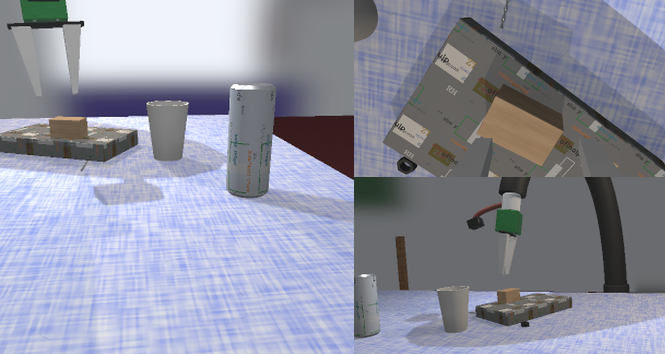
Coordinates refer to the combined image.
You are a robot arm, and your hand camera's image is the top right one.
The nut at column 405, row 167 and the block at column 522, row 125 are 161 mm apart.
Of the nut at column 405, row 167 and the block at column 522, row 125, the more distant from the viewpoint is the nut.
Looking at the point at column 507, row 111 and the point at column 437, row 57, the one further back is the point at column 437, row 57.
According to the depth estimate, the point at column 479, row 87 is 221 mm from the camera.
